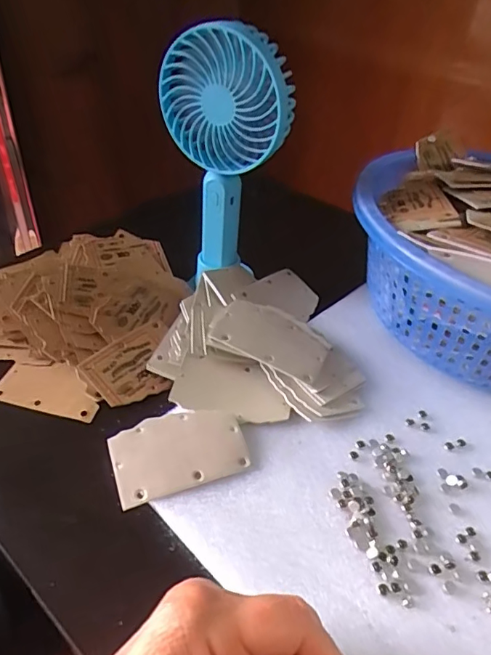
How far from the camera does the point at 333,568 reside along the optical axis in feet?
0.93

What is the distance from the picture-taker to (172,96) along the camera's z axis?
380 mm

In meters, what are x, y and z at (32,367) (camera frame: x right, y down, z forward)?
(-0.163, 0.031, 0.387)

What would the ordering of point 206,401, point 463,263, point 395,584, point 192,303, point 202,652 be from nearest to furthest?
1. point 202,652
2. point 395,584
3. point 463,263
4. point 206,401
5. point 192,303

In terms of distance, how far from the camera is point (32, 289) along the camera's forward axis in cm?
39.6

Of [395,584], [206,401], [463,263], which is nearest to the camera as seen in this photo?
[395,584]

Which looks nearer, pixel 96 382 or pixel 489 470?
pixel 489 470

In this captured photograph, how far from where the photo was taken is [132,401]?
37.0 centimetres

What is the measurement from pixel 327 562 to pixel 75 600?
0.452 feet

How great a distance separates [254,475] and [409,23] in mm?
1290

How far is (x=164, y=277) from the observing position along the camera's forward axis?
17.67 inches

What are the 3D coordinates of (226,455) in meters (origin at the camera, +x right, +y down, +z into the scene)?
(-0.012, 0.083, 0.327)

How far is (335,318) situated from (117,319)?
7.37 inches

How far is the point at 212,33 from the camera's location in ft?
1.18

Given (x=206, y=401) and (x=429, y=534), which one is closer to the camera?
(x=429, y=534)

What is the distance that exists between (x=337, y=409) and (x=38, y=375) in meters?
0.23

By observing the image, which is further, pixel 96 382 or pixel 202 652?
pixel 96 382

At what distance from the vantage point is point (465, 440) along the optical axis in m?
0.35

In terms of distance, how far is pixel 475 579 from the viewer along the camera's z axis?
0.28m

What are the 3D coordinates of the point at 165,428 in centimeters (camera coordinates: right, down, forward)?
(-5.3, 6.7, 33.8)

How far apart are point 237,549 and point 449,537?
12.6 centimetres

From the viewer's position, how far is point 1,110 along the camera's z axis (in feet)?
2.53

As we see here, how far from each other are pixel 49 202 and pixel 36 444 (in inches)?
27.88
